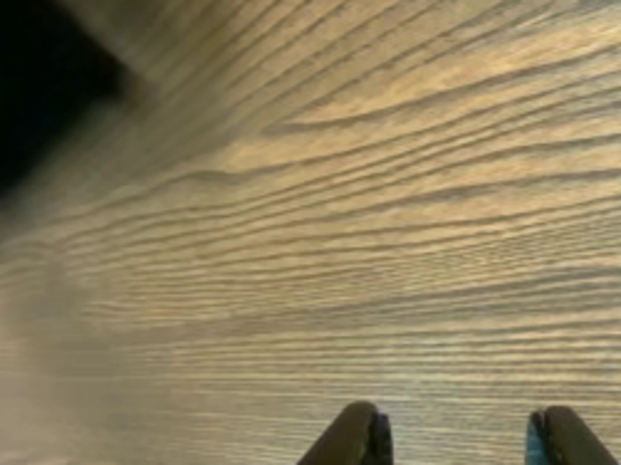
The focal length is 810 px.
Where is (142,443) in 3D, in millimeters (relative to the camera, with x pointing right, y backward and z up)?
(-97, -519, -125)

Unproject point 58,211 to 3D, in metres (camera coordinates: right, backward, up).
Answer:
(-0.133, -0.465, 0.013)

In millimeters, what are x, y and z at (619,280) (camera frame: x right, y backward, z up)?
(87, -219, -14)

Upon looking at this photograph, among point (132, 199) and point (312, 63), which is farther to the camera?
point (132, 199)

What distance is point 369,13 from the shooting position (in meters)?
0.24

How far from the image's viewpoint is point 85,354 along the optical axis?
0.52 meters

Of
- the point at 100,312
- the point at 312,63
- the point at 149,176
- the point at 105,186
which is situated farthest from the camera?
the point at 100,312

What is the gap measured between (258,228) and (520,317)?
12.4cm

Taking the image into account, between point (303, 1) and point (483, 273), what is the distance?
107 millimetres

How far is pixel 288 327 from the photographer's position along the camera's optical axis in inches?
13.86

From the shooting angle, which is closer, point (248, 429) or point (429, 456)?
point (429, 456)

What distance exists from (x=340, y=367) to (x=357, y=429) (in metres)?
0.25

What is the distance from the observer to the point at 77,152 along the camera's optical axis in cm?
41.8

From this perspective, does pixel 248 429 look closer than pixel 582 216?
No

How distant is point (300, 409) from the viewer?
1.224 ft

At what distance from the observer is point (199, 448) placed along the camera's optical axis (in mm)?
464

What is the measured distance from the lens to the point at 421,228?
0.27 metres

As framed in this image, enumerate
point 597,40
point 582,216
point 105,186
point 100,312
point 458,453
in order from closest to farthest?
point 597,40
point 582,216
point 458,453
point 105,186
point 100,312

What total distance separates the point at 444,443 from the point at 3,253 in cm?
34.5

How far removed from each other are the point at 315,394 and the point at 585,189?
7.08 inches

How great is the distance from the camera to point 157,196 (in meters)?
0.38

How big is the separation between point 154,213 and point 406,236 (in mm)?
155

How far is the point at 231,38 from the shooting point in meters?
0.30
